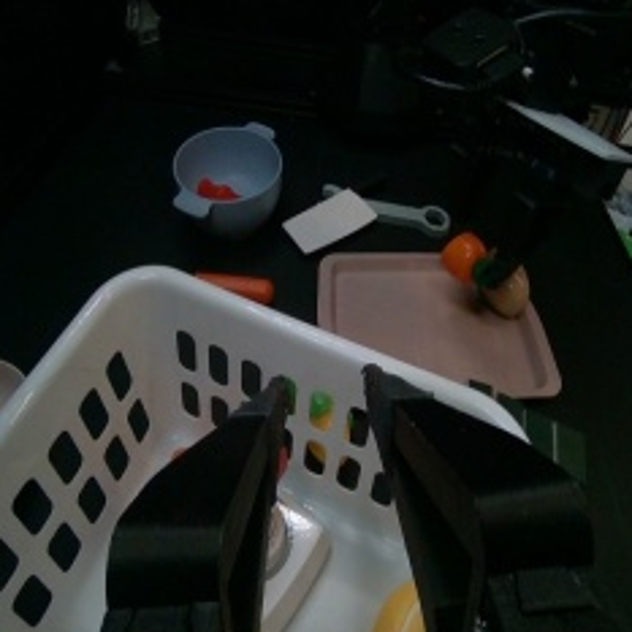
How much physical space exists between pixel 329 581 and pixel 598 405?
0.27 m

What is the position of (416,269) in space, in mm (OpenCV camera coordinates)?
(105, -36, 444)

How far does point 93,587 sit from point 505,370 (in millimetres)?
348

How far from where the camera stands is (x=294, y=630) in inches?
10.29

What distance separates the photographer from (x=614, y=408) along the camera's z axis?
369mm

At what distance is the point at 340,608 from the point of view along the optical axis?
269 mm

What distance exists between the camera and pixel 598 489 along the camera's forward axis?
325 mm

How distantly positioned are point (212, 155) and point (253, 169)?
0.05m

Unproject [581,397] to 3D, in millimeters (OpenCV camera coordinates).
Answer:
(236, 54, 372)

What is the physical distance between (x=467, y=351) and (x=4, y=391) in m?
0.39

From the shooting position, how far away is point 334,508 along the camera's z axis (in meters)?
0.29

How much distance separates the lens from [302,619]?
26.5cm

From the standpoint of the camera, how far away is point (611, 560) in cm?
29.7

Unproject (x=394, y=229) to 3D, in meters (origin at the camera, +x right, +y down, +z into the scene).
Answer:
(0.088, -0.073, 0.478)

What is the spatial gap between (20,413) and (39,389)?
12mm

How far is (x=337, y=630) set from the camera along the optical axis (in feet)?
0.86

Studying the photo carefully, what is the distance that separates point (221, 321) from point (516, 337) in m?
0.29

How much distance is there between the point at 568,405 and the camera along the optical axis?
0.37 metres
